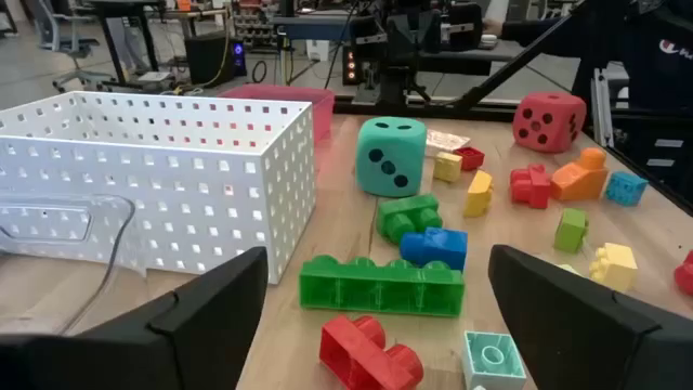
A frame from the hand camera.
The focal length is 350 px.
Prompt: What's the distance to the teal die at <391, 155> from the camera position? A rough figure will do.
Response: 409 mm

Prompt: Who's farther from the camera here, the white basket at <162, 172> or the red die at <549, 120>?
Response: the red die

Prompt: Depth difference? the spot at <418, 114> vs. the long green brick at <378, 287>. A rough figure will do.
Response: 454 mm

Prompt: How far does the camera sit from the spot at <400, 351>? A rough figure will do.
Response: 221 mm

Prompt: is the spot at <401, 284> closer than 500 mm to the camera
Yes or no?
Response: yes

